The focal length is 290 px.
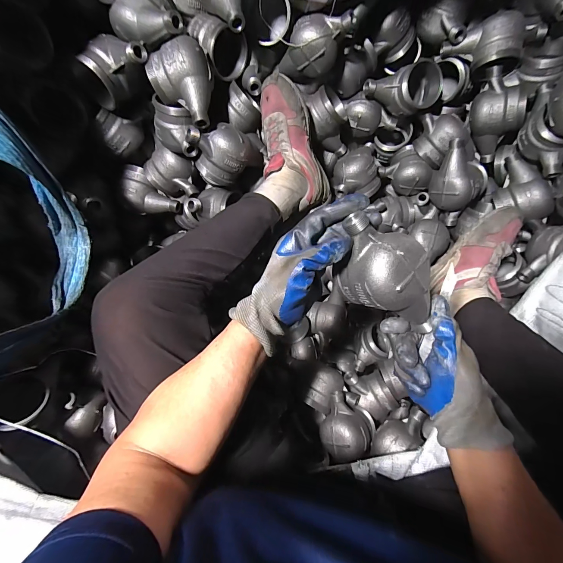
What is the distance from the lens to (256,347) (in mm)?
302

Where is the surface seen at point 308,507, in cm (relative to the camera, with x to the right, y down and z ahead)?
(2.2, 19.1, 25.0)

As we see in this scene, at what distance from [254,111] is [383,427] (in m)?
0.596

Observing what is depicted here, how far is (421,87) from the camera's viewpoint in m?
0.573

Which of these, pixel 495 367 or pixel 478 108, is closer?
pixel 495 367

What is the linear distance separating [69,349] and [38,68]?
449mm

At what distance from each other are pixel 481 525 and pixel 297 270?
0.942 ft

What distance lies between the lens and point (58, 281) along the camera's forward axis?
44.9cm

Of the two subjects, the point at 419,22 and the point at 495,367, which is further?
the point at 419,22

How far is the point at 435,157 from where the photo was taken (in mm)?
584

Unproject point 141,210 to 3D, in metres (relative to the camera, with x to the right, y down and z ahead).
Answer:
(-0.277, -0.140, 0.582)

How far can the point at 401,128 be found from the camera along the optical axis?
25.02 inches

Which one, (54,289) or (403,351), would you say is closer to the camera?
(403,351)

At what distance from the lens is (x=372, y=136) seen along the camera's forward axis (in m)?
0.628

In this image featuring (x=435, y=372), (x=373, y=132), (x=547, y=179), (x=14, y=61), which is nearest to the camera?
(x=435, y=372)

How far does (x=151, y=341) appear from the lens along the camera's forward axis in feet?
1.009

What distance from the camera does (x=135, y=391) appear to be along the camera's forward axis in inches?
12.11

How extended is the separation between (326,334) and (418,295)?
0.375 metres

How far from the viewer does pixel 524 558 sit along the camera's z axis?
243 mm

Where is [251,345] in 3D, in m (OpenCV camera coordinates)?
(-0.031, 0.065, 0.300)

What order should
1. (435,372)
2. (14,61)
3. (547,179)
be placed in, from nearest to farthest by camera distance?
(435,372) → (14,61) → (547,179)

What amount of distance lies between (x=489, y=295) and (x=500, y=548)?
36.6cm

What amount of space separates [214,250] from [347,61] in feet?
1.407
